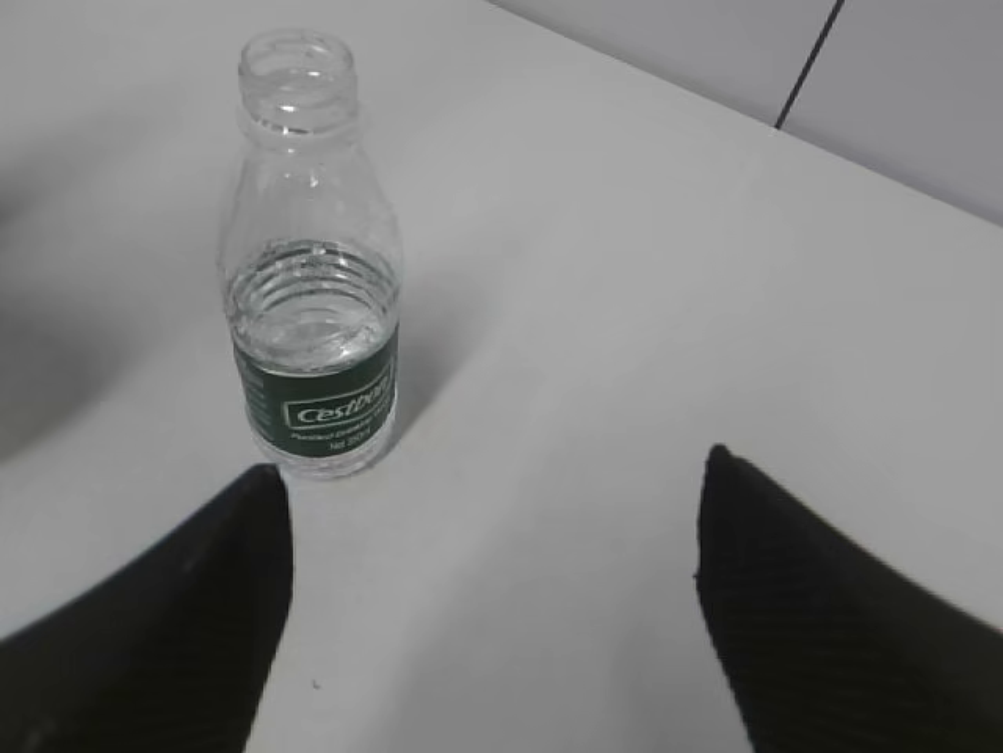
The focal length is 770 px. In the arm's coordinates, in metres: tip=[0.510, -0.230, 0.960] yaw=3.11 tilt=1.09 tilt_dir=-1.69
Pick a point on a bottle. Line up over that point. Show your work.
Bottle: pixel (314, 314)
Where the gripper would land: (409, 743)
Gap right in the picture ≈ -0.042 m
Gap up in the picture ≈ 0.101 m
Picture right, in the arm's axes = (cos(yaw), sin(yaw)) = (cos(3.11), sin(3.11)) = (-1.000, 0.032)
Picture up, in the arm's axes = (-sin(yaw), cos(yaw)) = (-0.032, -1.000)
Move = gap right × picture right + gap up × picture up = -0.042 × (-1.000, 0.032) + 0.101 × (-0.032, -1.000) = (0.039, -0.102) m
New position = tip + move = (0.510, -0.230) + (0.039, -0.102) = (0.549, -0.332) m
Length of the move = √(0.039² + (-0.102)²) = 0.109 m
Lined up before moving (within 0.02 m)? 0.109 ≥ 0.02, so no
